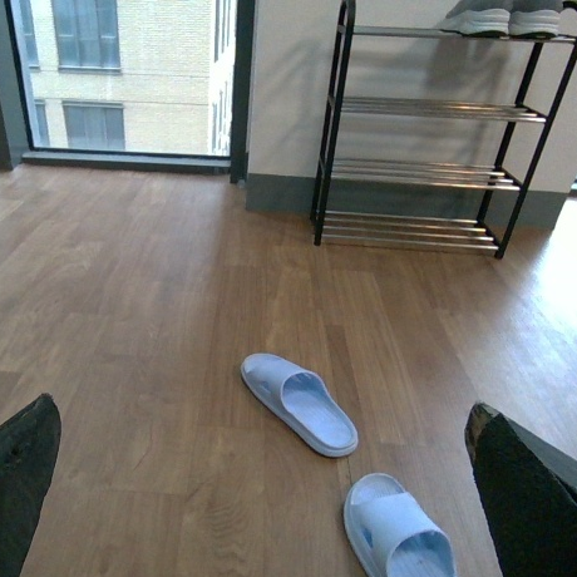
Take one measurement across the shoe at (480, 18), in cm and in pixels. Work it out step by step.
Actual span ≈ 14.1 cm
Edges: (444, 18), (509, 18)
Apparent span = 509 − 444 = 65 px
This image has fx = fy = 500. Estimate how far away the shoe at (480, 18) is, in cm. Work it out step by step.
Depth = focal length × actual span ÷ apparent span = 500 × 14.1 ÷ 65 = 108.5 cm
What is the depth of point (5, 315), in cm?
103.6
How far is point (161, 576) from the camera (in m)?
0.577
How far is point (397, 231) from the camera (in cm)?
144.1
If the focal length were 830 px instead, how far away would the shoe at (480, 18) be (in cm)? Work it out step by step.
Depth = focal length × actual span ÷ apparent span = 830 × 14.1 ÷ 65 = 180.0 cm
